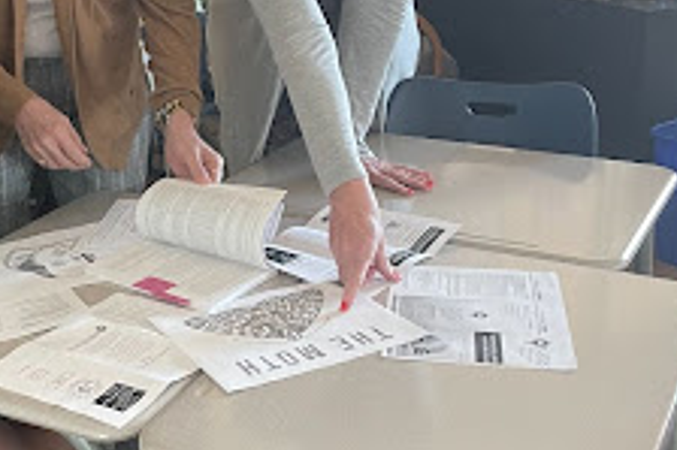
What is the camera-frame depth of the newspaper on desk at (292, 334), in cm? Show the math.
Opposite edges: (164, 327), (422, 335)
True size parallel to the image plane ≈ 28.7 cm
Size in the image = √((422 - 164)² + (335 - 327)²) = 258 px
Focal length ≈ 1160 px
Depth = focal length · true size / size in the image = 1160 · 28.7 / 258 = 129.0 cm
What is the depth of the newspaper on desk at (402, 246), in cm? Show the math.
Opposite edges: (265, 250), (457, 231)
True size parallel to the image plane ≈ 25.7 cm
Size in the image = √((457 - 265)² + (250 - 231)²) = 193 px
Depth = focal length · true size / size in the image = 1160 · 25.7 / 193 = 154.5 cm
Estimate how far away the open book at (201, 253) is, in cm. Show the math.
Opposite edges: (95, 268), (269, 268)
True size parallel to the image plane ≈ 22.5 cm
Size in the image = 269 - 95 = 174 px
Depth = focal length · true size / size in the image = 1160 · 22.5 / 174 = 150.0 cm
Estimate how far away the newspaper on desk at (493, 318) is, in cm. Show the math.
Opposite edges: (388, 309), (568, 321)
True size parallel to the image plane ≈ 20.5 cm
Size in the image = √((568 - 388)² + (321 - 309)²) = 180 px
Depth = focal length · true size / size in the image = 1160 · 20.5 / 180 = 132.1 cm
